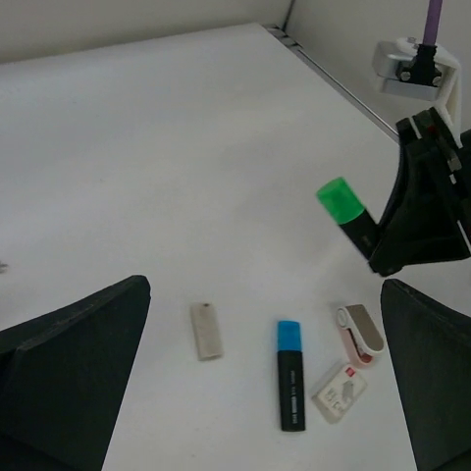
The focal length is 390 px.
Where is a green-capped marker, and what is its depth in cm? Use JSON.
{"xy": [338, 198], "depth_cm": 29.6}
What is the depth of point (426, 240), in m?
0.30
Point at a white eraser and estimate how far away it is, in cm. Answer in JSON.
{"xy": [205, 324], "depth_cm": 37.1}
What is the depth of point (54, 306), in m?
0.34
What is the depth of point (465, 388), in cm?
8.3
